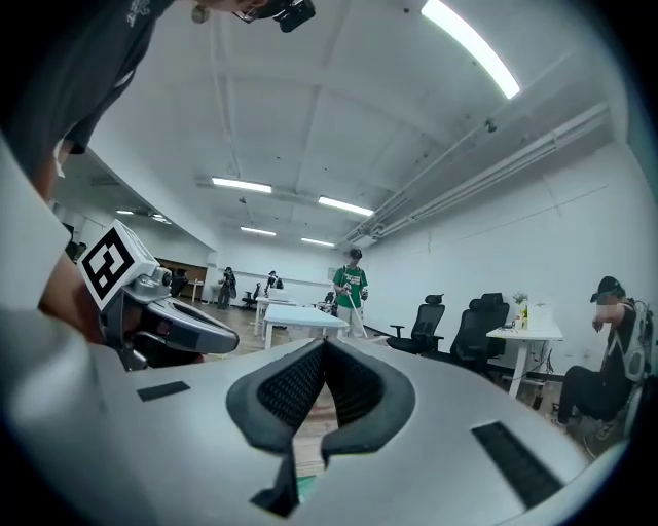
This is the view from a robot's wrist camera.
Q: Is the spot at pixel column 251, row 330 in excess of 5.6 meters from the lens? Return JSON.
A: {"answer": false}
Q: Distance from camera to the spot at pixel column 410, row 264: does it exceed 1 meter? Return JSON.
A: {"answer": true}
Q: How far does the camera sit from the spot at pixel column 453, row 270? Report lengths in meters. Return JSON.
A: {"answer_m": 2.34}
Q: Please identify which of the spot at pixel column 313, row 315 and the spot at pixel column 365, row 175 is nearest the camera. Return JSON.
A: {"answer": "spot at pixel column 313, row 315"}
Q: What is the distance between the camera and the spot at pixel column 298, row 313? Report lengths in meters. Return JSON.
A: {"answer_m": 1.78}
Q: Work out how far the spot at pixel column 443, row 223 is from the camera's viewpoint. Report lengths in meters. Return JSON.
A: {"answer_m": 2.69}
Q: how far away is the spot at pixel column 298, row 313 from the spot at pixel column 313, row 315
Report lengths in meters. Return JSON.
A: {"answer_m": 0.17}
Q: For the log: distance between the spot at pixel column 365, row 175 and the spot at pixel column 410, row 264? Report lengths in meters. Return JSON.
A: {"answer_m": 2.33}
